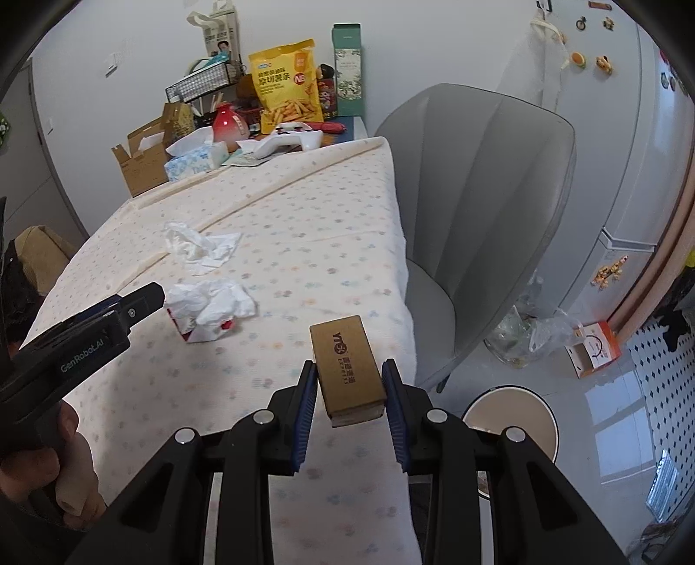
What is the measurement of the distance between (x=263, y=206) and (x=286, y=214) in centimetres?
5.2

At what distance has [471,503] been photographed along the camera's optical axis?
42 millimetres

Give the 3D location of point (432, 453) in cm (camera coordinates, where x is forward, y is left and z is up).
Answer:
(6.5, -2.5, -4.5)

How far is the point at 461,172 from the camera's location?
1.581 ft

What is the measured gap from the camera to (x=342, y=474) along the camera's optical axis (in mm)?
140

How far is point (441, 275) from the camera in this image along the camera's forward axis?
62.7 centimetres

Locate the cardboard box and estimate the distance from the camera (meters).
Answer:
[348, 370], 0.114 meters

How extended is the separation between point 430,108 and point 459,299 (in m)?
0.448

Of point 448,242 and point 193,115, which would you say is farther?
point 193,115

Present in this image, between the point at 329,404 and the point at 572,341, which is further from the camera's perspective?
the point at 572,341

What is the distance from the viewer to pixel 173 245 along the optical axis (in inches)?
10.96

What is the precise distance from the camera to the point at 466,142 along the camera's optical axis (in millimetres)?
448

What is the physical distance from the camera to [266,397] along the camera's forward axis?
17.8cm

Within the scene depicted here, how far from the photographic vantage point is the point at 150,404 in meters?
0.172

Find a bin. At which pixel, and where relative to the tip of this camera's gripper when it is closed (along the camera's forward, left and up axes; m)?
(513,417), offset (0.380, -0.401, -0.254)

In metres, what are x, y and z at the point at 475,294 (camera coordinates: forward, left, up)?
(0.477, -0.248, 0.008)

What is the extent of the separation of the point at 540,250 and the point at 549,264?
786mm

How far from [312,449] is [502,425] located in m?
0.625

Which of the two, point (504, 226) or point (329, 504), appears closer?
point (329, 504)
